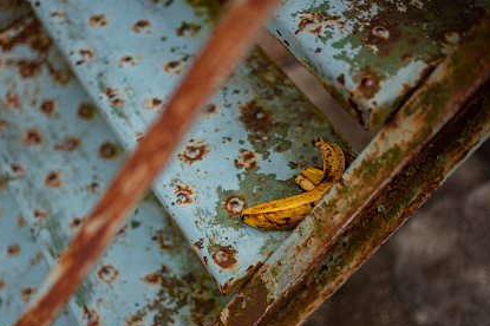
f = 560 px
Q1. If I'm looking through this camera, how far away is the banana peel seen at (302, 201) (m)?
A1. 0.737 meters

